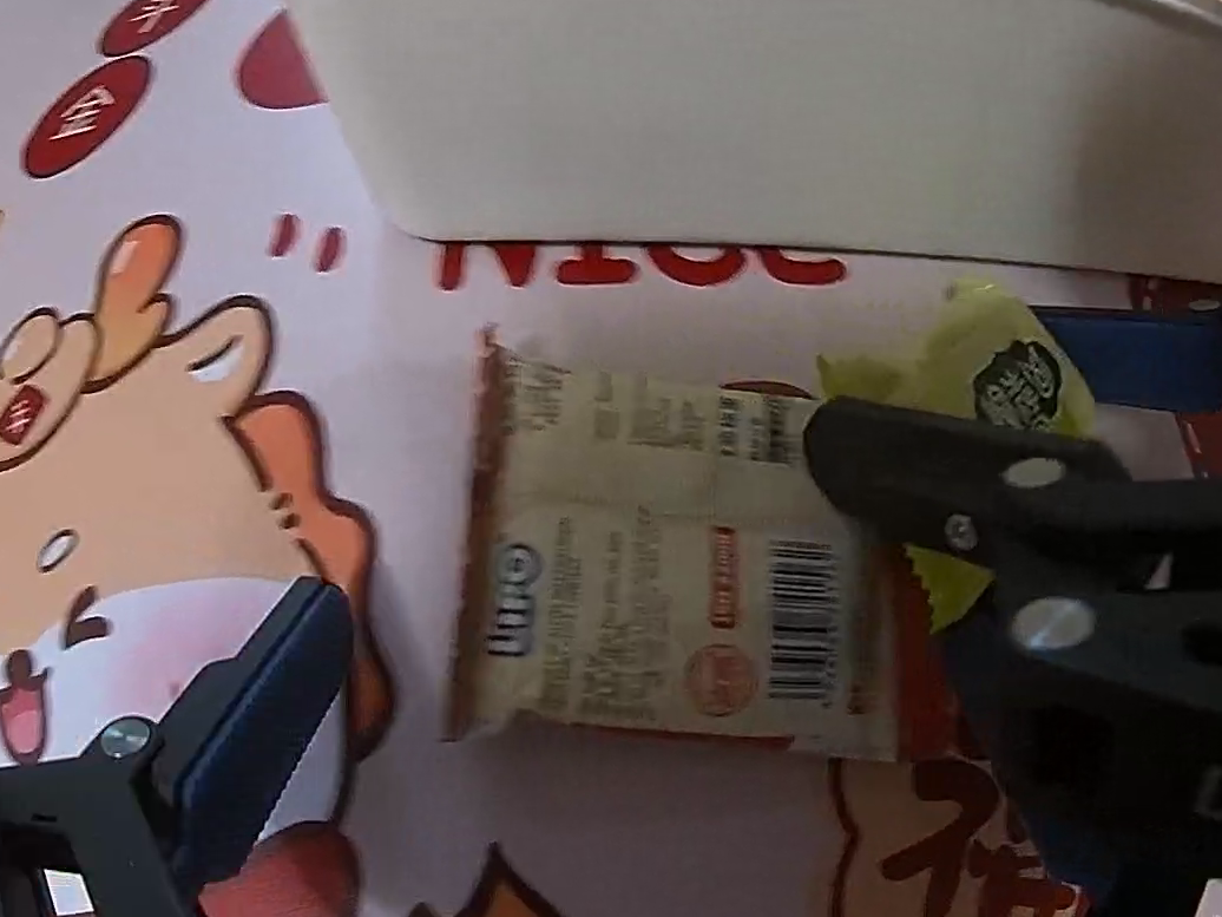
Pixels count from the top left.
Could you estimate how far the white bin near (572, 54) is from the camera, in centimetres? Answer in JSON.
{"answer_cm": 10.9}
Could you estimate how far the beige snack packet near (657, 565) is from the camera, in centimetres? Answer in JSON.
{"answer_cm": 10.9}
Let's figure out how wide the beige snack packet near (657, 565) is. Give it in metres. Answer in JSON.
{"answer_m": 0.065}
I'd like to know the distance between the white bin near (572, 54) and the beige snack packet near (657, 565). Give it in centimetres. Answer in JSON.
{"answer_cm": 8.2}
